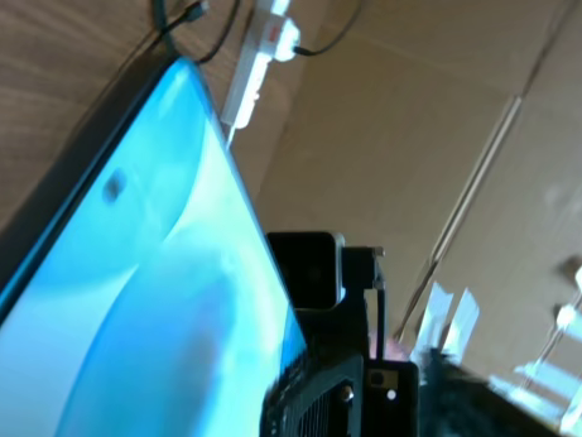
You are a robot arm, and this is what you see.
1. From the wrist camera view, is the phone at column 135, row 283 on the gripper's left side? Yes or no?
yes
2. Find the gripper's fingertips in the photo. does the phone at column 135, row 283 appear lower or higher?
higher
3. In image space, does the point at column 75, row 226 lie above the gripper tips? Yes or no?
yes
